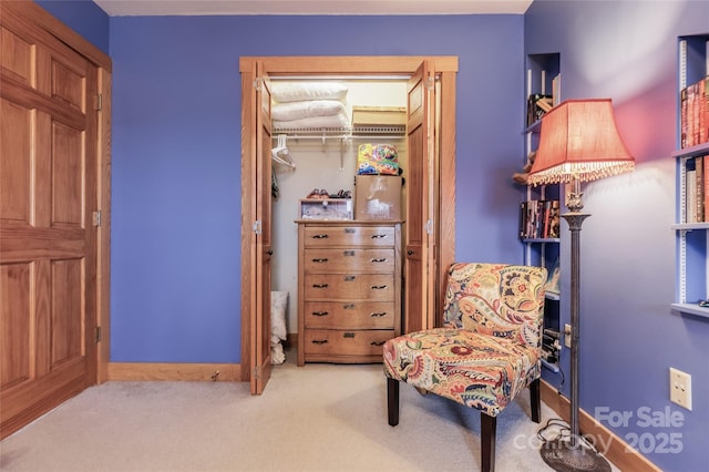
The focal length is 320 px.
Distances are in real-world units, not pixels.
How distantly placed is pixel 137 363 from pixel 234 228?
45.2 inches

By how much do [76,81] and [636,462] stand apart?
3512 millimetres

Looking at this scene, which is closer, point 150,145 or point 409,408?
point 409,408

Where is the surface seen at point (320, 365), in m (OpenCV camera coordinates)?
(-0.26, 1.01, 2.51)

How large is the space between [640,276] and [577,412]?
0.63 metres

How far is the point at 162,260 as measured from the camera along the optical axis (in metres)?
2.25

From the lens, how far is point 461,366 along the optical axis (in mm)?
1381

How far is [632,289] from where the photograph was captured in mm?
1349

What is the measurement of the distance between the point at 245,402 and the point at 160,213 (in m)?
1.39

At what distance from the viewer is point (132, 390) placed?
2068 mm

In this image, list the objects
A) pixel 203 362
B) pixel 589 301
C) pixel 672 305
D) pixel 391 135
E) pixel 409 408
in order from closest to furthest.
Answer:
pixel 672 305 < pixel 589 301 < pixel 409 408 < pixel 203 362 < pixel 391 135

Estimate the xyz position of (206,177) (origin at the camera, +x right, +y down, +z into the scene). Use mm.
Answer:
(-1029, -404, 2234)

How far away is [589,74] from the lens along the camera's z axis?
1.60m

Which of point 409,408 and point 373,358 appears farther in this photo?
point 373,358

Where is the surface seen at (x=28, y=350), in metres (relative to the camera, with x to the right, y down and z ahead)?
(-1.72, 0.61, 1.70)

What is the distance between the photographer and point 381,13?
85.5 inches

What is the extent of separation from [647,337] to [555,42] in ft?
5.37

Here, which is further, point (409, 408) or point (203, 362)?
point (203, 362)

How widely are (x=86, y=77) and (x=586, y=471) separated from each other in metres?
3.43

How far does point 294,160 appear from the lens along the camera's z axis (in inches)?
121

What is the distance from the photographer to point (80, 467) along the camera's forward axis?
140cm

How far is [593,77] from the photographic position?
1581 millimetres

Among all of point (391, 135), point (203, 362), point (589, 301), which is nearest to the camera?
point (589, 301)
